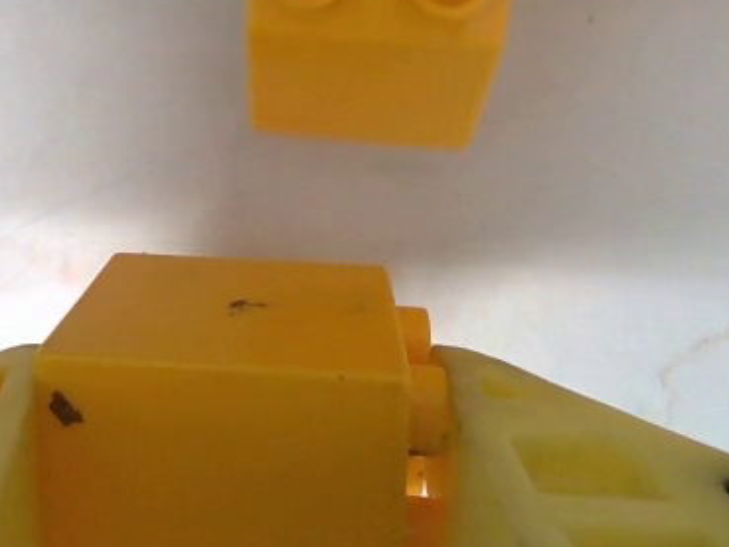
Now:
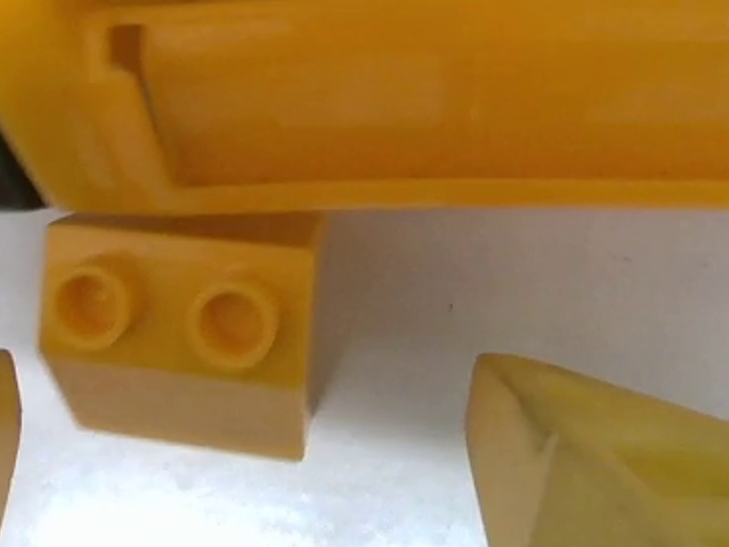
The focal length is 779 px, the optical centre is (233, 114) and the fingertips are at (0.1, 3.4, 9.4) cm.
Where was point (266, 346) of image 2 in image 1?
out of view
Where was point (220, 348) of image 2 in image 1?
[436, 0]
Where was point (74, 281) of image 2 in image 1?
out of view
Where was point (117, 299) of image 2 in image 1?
out of view
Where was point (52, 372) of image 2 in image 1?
[253, 48]
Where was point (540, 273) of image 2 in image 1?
out of view
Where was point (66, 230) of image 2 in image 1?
out of view
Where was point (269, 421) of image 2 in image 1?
[458, 93]
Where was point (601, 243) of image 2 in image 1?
out of view
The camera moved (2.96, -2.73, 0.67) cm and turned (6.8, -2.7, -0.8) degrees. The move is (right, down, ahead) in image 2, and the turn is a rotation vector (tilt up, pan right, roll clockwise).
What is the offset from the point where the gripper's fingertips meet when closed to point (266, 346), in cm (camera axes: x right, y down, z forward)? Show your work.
In image 1: out of view, so can't triangulate
Depth by eye ≈ 8.2 cm
Right of the camera = (x - centre x) * depth / focal length = (266 - 233) * 8.2 / 779 = 0.3 cm
Down from the camera = (y - centre y) * depth / focal length = (346 - 114) * 8.2 / 779 = 2.4 cm
From the fingertips = (right, down, depth) - fingertips = (0.3, 2.4, 8.2) - (0.1, 3.4, 9.4) = (0.2, -1.0, -1.2) cm
Between the fingers? maybe
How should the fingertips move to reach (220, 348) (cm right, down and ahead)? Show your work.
In image 1: (436, 0)
Lens distortion: small
With the camera's turn undone = (436, 0) rotated by (-6.8, 2.7, 0.8) degrees = (474, 95)
Shift in x = 474 - 220 = 254 px
Pixels from centre = 474 - 233 = 241 px
Depth = (focal length * move right - pixels from centre * move ahead) / shift = (779 * 2.96 - 241 * 0.67) / 254 = (2305.84 - 161.47) / 254 = 2144.37 / 254 = 8.4 cm
Right of the camera = (x - centre x) * depth / focal length = (220 - 233) * 8.4 / 779 = -0.1 cm
Down from the camera = (y - centre y) * depth / focal length = (348 - 114) * 8.4 / 779 = 2.5 cm
From the fingertips = (right, down, depth) - fingertips = (-0.1, 2.5, 8.4) - (0.1, 3.4, 9.4) = (-0.2, -0.9, -1.0) cm
Between the fingers? maybe
